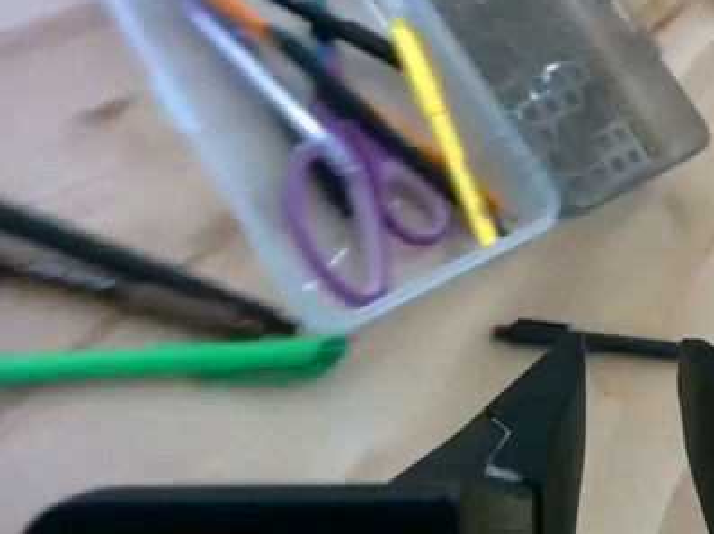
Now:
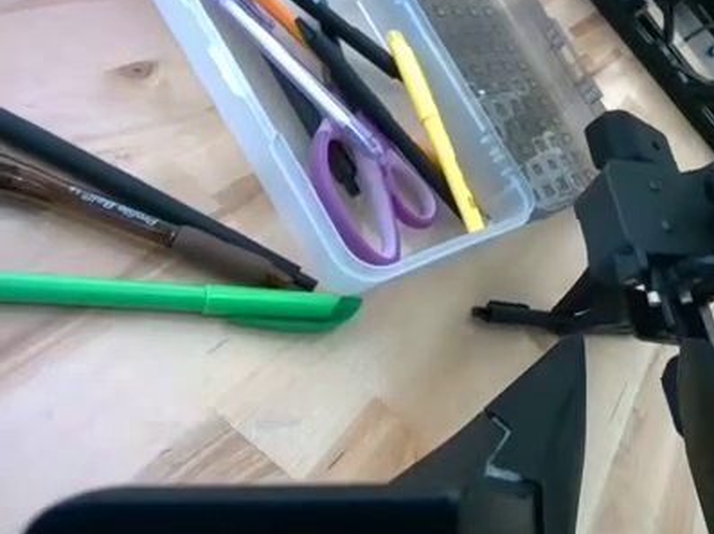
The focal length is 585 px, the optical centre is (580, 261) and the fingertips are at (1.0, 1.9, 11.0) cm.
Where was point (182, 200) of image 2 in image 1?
[147, 251]
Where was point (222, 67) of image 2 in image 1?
[171, 100]
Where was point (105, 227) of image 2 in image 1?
[61, 294]
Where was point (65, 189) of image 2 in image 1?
[13, 261]
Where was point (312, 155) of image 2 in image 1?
[285, 183]
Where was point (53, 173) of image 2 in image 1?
[6, 242]
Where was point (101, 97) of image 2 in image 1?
[67, 148]
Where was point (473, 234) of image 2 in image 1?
[487, 248]
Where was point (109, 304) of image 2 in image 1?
[58, 379]
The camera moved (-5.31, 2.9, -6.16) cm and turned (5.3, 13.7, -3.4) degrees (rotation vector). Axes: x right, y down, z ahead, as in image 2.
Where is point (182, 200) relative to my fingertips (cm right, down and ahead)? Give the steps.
Match in image 1: (147, 251)
Lens distortion: small
Corrected for the turn = (147, 251) rotated by (-5.3, -13.7, 3.4) degrees = (-123, 273)
Parallax in x = -123 − 182 = -305 px
Pixels from centre = -123 − 580 = -703 px
Depth = (focal length × move right − pixels from centre × move ahead) / parallax = (585 × (-5.31) − (-703) × (-6.16)) / (-305) = (-3106.35 − 4330.48) / (-305) = -7436.83 / (-305) = 24.4 cm
Right of the camera ≈ -16.8 cm
Down from the camera ≈ -2.6 cm
From the fingertips = (right, down, depth) − fingertips = (-16.8, -2.6, 24.4) − (1.0, 1.9, 11.0) = (-17.8, -4.5, 13.4) cm
Between the fingers? no
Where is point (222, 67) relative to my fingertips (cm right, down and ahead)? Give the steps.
Match in image 1: (171, 100)
Lens distortion: small
Corrected for the turn = (171, 100) rotated by (-5.3, -13.7, 3.4) degrees = (-56, 94)
Parallax in x = -56 − 222 = -278 px
Pixels from centre = -56 − 580 = -636 px
Depth = (focal length × move right − pixels from centre × move ahead) / parallax = (585 × (-5.31) − (-636) × (-6.16)) / (-278) = (-3106.35 − 3917.76) / (-278) = -7024.11 / (-278) = 25.3 cm
Right of the camera ≈ -15.7 cm
Down from the camera ≈ -8.5 cm
From the fingertips = (right, down, depth) − fingertips = (-15.7, -8.5, 25.3) − (1.0, 1.9, 11.0) = (-16.7, -10.4, 14.3) cm
Between the fingers? no
